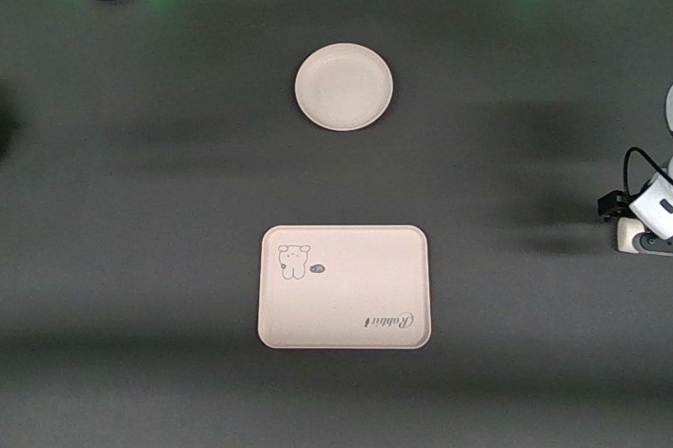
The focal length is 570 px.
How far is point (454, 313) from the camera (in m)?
1.001
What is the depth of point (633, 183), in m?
1.067
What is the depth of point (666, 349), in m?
0.963
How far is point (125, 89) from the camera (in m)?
1.186
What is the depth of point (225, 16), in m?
1.240
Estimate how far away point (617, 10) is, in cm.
119.7
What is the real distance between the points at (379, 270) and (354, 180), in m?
0.179
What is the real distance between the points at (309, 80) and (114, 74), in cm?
41.6
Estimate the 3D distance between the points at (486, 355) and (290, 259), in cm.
38.2
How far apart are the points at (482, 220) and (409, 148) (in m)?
0.195
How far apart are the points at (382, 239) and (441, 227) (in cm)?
11.3
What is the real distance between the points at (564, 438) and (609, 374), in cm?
13.1
